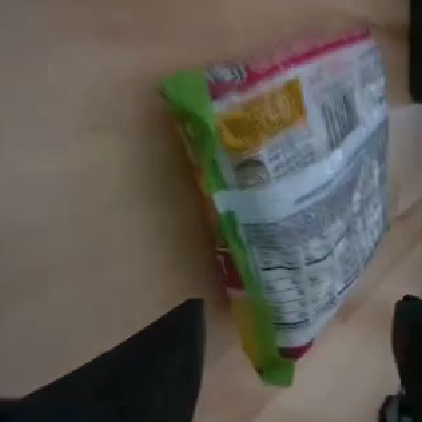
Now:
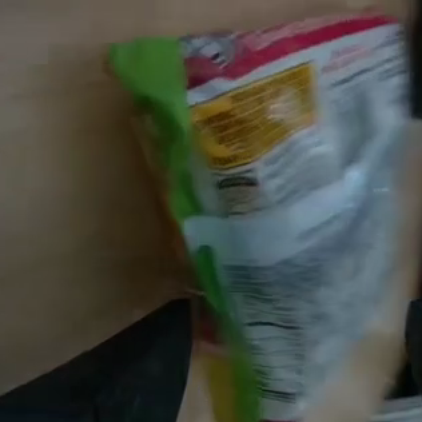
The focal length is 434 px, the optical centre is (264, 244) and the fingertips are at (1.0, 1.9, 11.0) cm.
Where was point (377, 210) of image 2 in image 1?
[364, 184]
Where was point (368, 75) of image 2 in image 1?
[349, 82]
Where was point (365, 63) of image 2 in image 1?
[346, 73]
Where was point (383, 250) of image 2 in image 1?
[375, 218]
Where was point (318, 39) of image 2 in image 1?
[306, 59]
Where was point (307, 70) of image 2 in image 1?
[298, 82]
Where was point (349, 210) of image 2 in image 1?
[334, 181]
